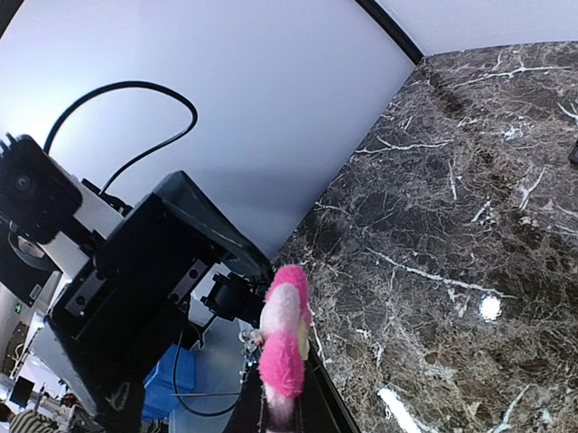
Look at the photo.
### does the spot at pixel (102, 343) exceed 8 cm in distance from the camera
Yep

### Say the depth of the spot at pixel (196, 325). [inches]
About 33.3 in

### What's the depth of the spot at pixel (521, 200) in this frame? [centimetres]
About 30.9 cm

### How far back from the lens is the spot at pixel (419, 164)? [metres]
About 0.515 m

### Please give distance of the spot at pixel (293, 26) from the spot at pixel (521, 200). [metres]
About 0.626 m

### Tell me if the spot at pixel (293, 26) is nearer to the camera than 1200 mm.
Yep

